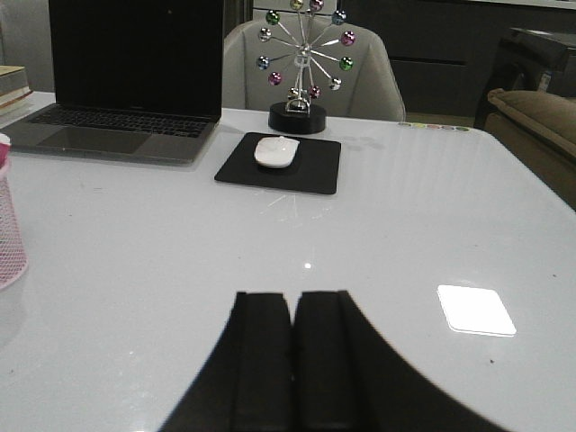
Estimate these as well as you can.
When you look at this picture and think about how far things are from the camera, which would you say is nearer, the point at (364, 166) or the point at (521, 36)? the point at (364, 166)
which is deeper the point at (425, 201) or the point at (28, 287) the point at (425, 201)
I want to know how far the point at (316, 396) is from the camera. 8.0 cm
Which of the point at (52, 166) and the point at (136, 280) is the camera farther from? the point at (52, 166)
